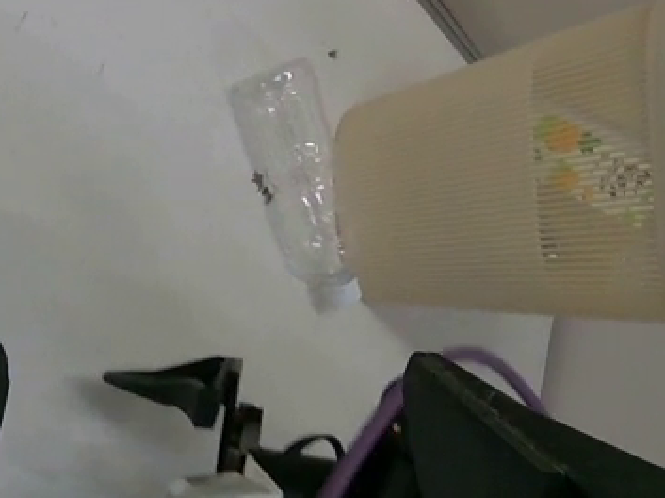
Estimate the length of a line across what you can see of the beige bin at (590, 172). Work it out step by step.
Real size ≈ 20.8 cm
Opposite edges: (558, 34), (558, 314)
Apparent size = 314 − 34 = 280 px
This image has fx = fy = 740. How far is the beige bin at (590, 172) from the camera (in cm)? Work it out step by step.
Depth = focal length × real size ÷ apparent size = 740 × 20.8 ÷ 280 = 55.0 cm
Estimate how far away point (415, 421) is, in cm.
14.2
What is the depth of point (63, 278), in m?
0.50
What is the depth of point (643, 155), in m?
0.48
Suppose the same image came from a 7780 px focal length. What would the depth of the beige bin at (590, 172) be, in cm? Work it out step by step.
Depth = focal length × real size ÷ apparent size = 7780 × 20.8 ÷ 280 = 577.9 cm
